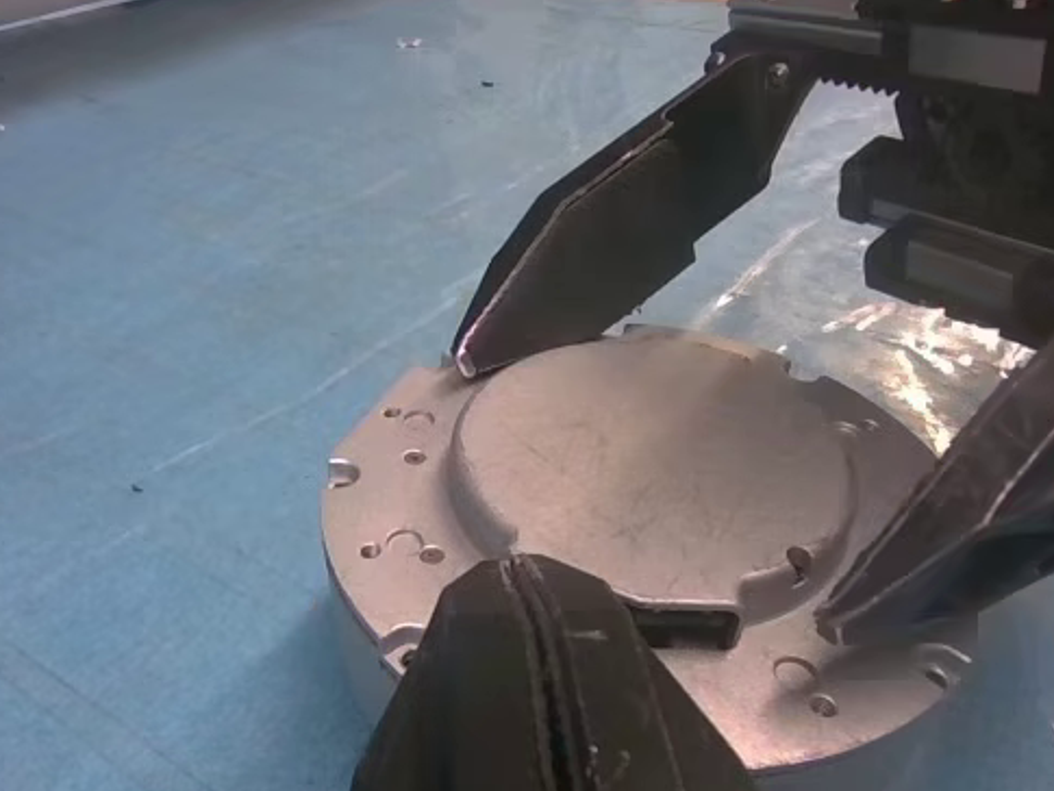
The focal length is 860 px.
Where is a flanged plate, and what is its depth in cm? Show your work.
Pixel: (661, 461)
Endpoints: (334, 456), (966, 664)
Apparent size = sqrt((966 - 334)^2 + (664 - 456)^2) = 665 px
True size ≈ 8.8 cm
Depth = focal length * true size / apparent size = 860 * 8.8 / 665 = 11.4 cm
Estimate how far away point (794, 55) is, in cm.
13.2
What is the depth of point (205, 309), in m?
0.238
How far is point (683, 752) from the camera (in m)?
0.066
